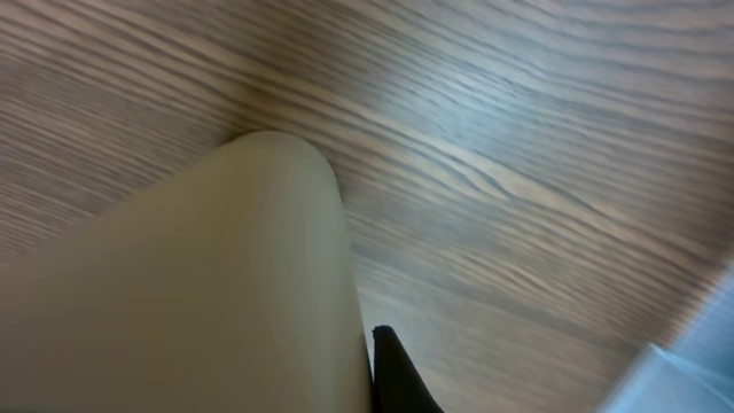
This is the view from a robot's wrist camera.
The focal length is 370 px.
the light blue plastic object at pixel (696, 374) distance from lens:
239 mm
